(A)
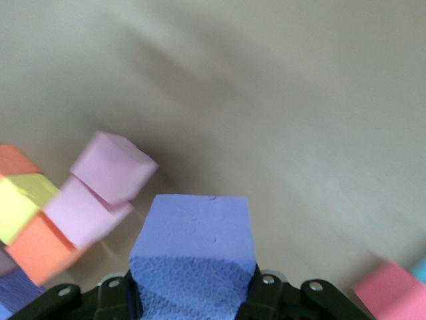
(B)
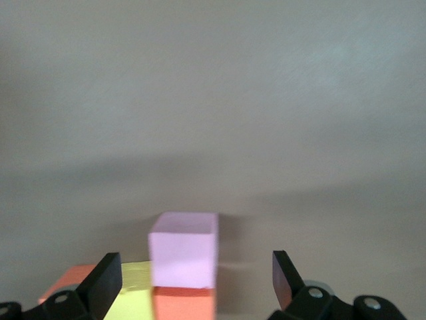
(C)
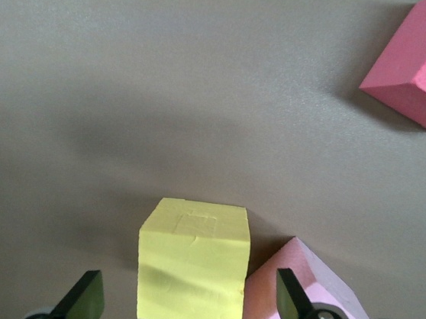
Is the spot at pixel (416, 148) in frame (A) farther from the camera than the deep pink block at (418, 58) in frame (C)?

Yes.

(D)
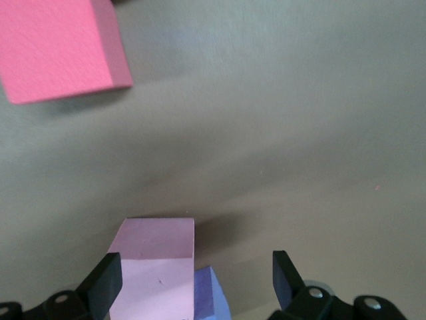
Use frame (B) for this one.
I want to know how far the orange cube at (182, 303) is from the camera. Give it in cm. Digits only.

26.5

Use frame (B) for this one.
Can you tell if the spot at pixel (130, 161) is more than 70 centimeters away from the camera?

No.

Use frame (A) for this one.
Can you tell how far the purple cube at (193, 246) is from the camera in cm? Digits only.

12.0

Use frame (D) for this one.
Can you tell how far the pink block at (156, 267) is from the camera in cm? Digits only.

18.1

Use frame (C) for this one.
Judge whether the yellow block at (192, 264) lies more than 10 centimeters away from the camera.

Yes.

